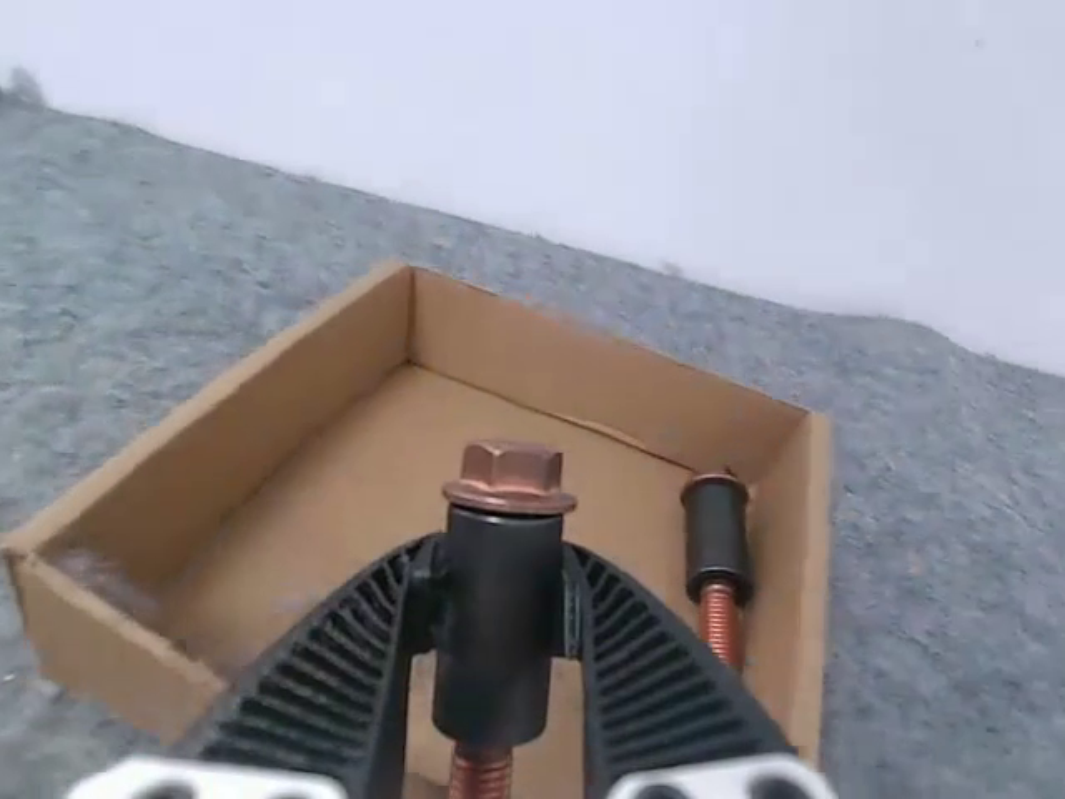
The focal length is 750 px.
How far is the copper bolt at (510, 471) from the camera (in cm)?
12.1
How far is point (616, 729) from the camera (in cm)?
8.4
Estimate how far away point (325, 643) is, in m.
0.098
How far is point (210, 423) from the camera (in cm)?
24.7
